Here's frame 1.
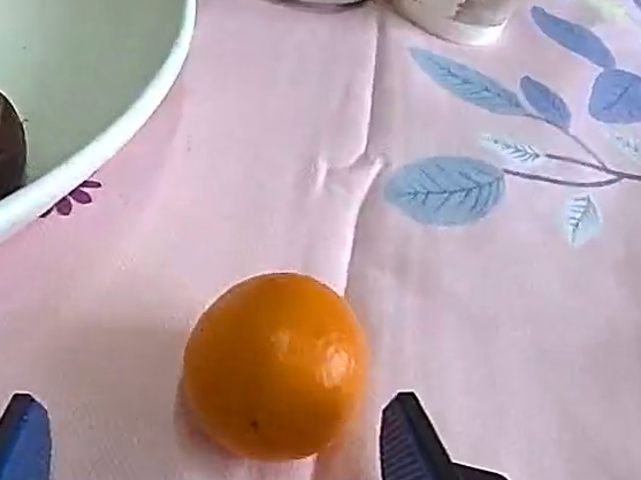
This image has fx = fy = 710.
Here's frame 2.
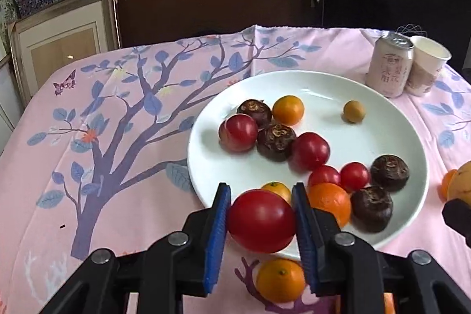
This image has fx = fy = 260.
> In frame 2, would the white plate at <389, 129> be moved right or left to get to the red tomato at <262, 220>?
left
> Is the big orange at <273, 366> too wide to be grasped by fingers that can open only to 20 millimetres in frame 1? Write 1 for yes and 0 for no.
1
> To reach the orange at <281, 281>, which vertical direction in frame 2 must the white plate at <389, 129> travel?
down
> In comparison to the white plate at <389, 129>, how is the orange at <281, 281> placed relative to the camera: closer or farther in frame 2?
closer
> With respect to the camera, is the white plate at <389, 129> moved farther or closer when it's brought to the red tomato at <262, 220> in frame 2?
closer
